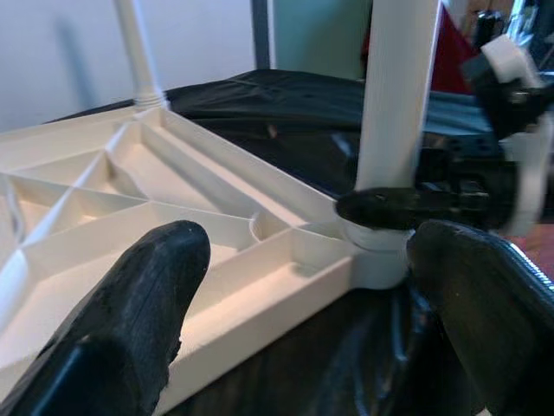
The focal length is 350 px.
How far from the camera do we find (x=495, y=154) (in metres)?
0.200

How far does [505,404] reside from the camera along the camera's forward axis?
6.7 centimetres

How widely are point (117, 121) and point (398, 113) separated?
1.332 ft

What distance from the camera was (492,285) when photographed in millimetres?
69

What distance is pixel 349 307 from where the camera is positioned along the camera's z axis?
8.99 inches

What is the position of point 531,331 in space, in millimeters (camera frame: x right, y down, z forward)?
(43, 21, 61)

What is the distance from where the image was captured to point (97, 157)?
370mm

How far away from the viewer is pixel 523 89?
175 millimetres

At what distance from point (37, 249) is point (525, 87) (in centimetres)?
31.7

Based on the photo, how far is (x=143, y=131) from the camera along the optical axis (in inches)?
17.90

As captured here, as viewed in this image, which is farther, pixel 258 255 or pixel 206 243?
pixel 258 255

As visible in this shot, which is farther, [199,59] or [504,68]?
[199,59]

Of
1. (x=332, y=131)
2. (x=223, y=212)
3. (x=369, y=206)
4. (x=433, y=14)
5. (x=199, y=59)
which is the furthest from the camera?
(x=199, y=59)

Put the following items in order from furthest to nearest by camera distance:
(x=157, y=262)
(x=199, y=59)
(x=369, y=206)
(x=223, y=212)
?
1. (x=199, y=59)
2. (x=223, y=212)
3. (x=369, y=206)
4. (x=157, y=262)

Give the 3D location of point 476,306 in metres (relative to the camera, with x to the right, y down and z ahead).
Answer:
(0.041, 0.021, 0.074)

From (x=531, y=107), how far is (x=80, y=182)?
35.7 centimetres

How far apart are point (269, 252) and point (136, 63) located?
15.73 inches

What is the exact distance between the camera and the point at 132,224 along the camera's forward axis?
0.276m

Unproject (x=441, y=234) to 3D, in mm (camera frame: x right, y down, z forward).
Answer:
(39, 6, 88)

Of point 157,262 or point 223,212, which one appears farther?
point 223,212

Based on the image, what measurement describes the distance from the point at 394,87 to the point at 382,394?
166mm

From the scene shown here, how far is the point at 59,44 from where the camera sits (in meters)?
0.576

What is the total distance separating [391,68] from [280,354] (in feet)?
0.562
